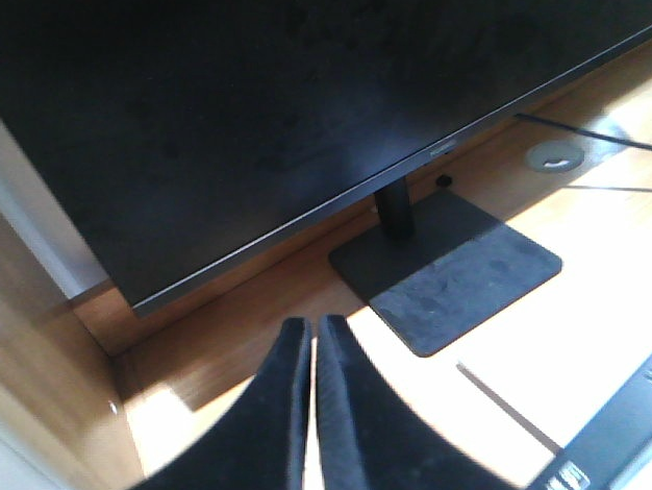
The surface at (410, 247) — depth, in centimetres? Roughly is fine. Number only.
56
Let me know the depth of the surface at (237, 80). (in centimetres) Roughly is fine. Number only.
33
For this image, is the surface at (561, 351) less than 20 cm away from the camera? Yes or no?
no
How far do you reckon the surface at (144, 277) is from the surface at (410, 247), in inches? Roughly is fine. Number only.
12
